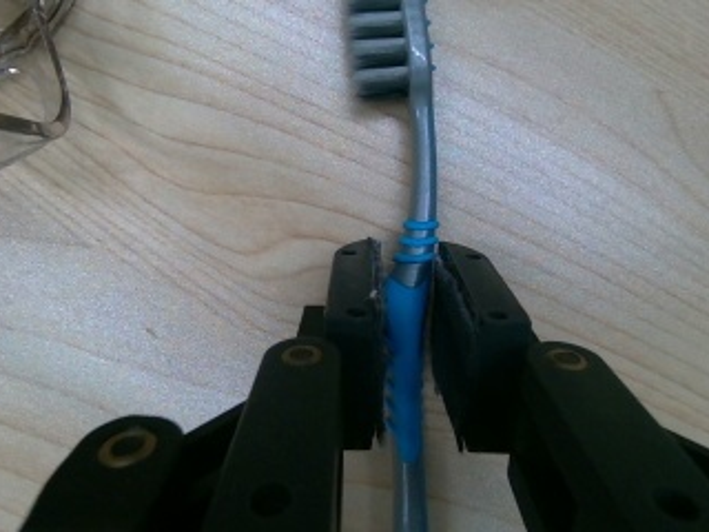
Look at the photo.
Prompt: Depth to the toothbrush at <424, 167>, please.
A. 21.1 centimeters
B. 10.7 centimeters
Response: B

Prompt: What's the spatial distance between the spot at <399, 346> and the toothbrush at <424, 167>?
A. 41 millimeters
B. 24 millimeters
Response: A

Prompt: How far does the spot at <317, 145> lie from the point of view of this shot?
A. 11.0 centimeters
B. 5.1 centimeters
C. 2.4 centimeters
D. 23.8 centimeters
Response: A

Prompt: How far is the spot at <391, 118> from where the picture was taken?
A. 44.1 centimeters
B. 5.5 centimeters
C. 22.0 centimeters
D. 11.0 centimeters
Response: D

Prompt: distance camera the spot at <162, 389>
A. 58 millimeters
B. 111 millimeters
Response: B

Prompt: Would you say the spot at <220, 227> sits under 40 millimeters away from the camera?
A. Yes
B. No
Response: B

